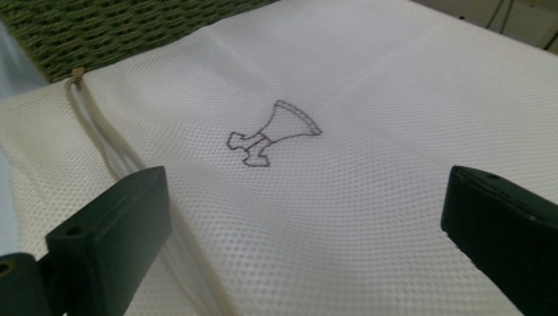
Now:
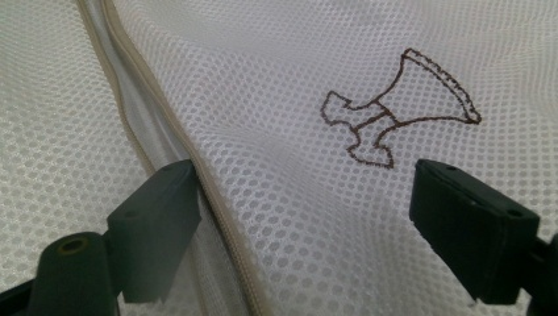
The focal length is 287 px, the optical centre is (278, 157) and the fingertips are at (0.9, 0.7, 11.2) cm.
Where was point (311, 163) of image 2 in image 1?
[221, 171]
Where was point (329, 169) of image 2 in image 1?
[232, 172]
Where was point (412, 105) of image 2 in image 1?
[279, 131]
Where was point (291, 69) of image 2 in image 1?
[207, 124]
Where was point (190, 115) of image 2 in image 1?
[147, 156]
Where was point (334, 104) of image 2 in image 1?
[235, 138]
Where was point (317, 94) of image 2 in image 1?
[224, 135]
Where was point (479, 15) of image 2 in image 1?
[318, 75]
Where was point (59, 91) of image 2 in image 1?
[68, 159]
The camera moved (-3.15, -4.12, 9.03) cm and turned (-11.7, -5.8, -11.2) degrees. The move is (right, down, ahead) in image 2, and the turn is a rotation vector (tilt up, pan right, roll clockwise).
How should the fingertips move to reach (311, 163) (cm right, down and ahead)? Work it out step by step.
In image 1: (221, 171)
Lens distortion: small
Corrected for the turn = (221, 171) rotated by (11.7, 5.8, 11.2) degrees = (254, 104)
Shift in y = 104 - 163 = -59 px
Pixels from centre = 104 - 157 = -53 px
Depth = (focal length × move down - pixels from centre × move ahead) / shift = (287 × (-4.12) - (-53) × 9.03) / (-59) = (-1182.44 - (-478.59)) / (-59) = -703.85 / (-59) = 11.9 cm
Right of the camera = (x - centre x) × depth / focal length = (311 - 278) × 11.9 / 287 = 1.4 cm
Down from the camera = (y - centre y) × depth / focal length = (163 - 157) × 11.9 / 287 = 0.2 cm
From the fingertips = (right, down, depth) - fingertips = (1.4, 0.2, 11.9) - (0.9, 0.7, 11.2) = (0.5, -0.5, 0.7) cm
Between the fingers? maybe
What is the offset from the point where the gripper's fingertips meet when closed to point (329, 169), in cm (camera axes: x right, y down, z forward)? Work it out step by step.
In image 1: (232, 172)
Lens distortion: small
Corrected for the turn = (232, 172) rotated by (11.7, 5.8, 11.2) degrees = (265, 107)
Shift in x = 265 - 329 = -64 px
Pixels from centre = 265 - 278 = -13 px
Depth = (focal length × move right - pixels from centre × move ahead) / shift = (287 × (-3.15) - (-13) × 9.03) / (-64) = (-904.05 - (-117.39)) / (-64) = -786.66 / (-64) = 12.3 cm
Right of the camera = (x - centre x) × depth / focal length = (329 - 278) × 12.3 / 287 = 2.2 cm
Down from the camera = (y - centre y) × depth / focal length = (169 - 157) × 12.3 / 287 = 0.5 cm
From the fingertips = (right, down, depth) - fingertips = (2.2, 0.5, 12.3) - (0.9, 0.7, 11.2) = (1.3, -0.2, 1.1) cm
Between the fingers? maybe
